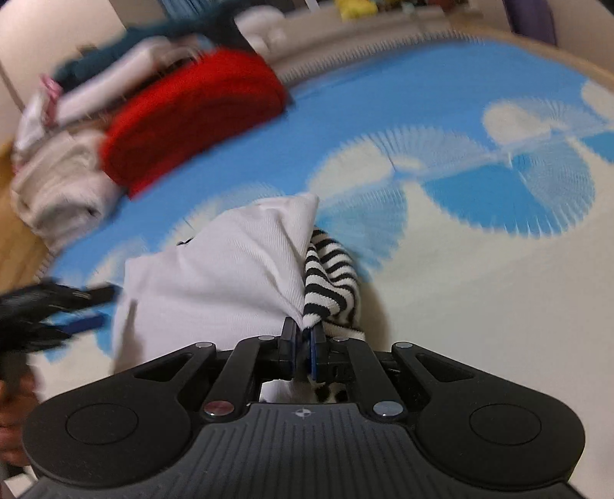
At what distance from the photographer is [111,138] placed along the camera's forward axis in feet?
2.199

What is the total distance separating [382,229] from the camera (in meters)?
0.315

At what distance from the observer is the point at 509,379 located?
163 millimetres

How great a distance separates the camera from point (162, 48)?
2.067 feet

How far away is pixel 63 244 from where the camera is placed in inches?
34.68

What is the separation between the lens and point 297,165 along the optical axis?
0.493 metres

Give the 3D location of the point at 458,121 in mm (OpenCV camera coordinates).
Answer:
(261, -238, 404)

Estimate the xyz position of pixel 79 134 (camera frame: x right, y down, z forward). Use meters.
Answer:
(-0.792, -0.434, 0.695)

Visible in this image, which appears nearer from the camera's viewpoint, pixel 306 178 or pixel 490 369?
pixel 490 369

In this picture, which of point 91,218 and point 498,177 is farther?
point 91,218

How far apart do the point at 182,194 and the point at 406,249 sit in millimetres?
563

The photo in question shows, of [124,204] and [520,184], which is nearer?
[520,184]

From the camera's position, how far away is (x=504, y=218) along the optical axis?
254mm

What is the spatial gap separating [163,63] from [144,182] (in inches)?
15.53

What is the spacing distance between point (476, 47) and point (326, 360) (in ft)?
3.668

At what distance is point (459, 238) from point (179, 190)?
2.119 feet

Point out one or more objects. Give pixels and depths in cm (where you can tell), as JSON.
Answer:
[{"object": "little garment", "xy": [215, 276]}, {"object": "folded red knit", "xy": [191, 114], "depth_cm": 66.3}]

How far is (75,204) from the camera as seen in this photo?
0.756 meters
